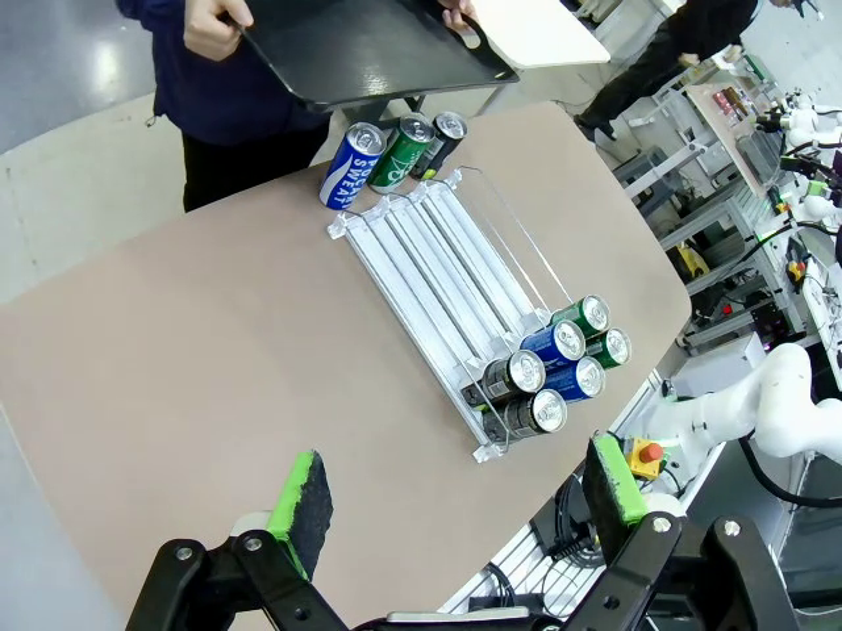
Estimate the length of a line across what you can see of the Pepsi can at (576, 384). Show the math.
Real size ≈ 4.5 cm
Edge pixels: (569, 366), (583, 399)
Apparent size = sqrt((583 - 569)^2 + (399 - 366)^2) = 36 px
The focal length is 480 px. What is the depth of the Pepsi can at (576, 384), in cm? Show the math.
Depth = focal length * real size / apparent size = 480 * 4.5 / 36 = 60.0 cm
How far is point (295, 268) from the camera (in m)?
0.596
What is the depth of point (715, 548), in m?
0.084
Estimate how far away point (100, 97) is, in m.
1.425
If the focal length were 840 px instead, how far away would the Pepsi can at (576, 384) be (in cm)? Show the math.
Depth = focal length * real size / apparent size = 840 * 4.5 / 36 = 105.0 cm
